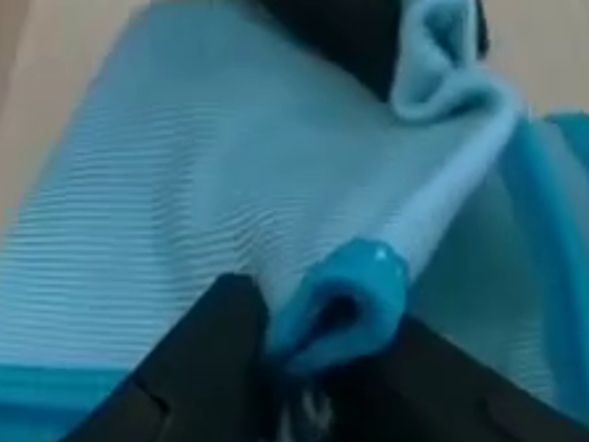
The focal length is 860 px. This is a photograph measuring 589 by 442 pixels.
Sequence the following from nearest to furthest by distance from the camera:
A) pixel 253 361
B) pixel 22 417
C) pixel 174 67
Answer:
pixel 253 361, pixel 22 417, pixel 174 67

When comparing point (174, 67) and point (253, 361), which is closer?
point (253, 361)

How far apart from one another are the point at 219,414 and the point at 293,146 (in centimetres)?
6.2

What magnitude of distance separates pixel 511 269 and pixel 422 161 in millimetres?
24

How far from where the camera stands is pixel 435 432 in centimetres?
6.9

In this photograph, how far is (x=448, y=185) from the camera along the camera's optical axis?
4.38 inches

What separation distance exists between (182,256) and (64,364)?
24 mm

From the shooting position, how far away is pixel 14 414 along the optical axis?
122 millimetres

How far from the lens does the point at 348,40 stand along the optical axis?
125mm

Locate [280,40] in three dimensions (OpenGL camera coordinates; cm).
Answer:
(-0.3, 3.0, -14.0)

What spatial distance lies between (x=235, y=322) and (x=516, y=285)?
0.05m

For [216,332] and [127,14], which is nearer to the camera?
[216,332]

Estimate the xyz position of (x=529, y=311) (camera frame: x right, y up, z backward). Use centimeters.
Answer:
(3.3, -1.3, -12.6)

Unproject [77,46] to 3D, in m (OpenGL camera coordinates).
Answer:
(-0.056, 0.045, -0.214)

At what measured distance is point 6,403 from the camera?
12.3 cm

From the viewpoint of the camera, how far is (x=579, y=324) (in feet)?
0.40

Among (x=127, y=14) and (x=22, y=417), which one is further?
(x=127, y=14)

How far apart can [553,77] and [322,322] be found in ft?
0.41

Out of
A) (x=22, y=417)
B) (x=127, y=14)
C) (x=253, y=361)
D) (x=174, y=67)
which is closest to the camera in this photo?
(x=253, y=361)

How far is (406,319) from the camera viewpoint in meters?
0.09

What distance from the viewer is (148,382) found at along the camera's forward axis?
0.243ft

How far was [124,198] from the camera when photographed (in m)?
0.13

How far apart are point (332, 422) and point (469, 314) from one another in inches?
1.43
